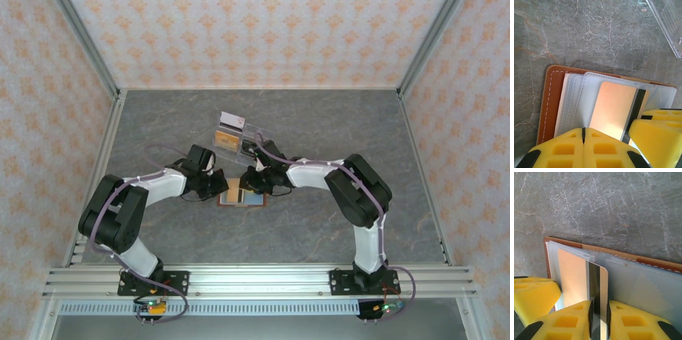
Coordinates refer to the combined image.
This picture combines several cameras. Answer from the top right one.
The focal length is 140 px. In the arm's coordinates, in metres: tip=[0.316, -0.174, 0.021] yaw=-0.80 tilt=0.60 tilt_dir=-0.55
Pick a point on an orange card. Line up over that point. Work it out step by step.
Orange card: pixel (613, 108)
Where the gripper would land: (575, 127)
Gap right in the image ≈ 0.027 m
Gap up in the image ≈ 0.012 m
Image right, in the arm's axes = (cos(yaw), sin(yaw)) = (cos(-0.80), sin(-0.80)) = (0.697, -0.717)
Image up, in the arm's axes = (-sin(yaw), cos(yaw)) = (0.717, 0.697)
Move = gap right · image right + gap up · image up = 0.027 · (0.697, -0.717) + 0.012 · (0.717, 0.697) = (0.027, -0.011) m
Goal = tip + move = (0.316, -0.174) + (0.027, -0.011) = (0.343, -0.185) m
Length of the move = √(0.027² + (-0.011)²) = 0.029 m
Lined up to begin with (within 0.02 m)? 0.029 ≥ 0.02, so no
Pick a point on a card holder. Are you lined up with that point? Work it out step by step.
Card holder: pixel (550, 105)
Where the gripper would land: (575, 127)
Gap right in the image ≈ -0.018 m
Gap up in the image ≈ 0.026 m
Image right, in the arm's axes = (cos(yaw), sin(yaw)) = (cos(-0.80), sin(-0.80)) = (0.697, -0.717)
Image up, in the arm's axes = (-sin(yaw), cos(yaw)) = (0.717, 0.697)
Move = gap right · image right + gap up · image up = -0.018 · (0.697, -0.717) + 0.026 · (0.717, 0.697) = (0.006, 0.031) m
Goal = tip + move = (0.316, -0.174) + (0.006, 0.031) = (0.322, -0.143) m
Length of the move = √(0.006² + 0.031²) = 0.032 m
Lined up (within 0.02 m)? 0.032 ≥ 0.02, so no
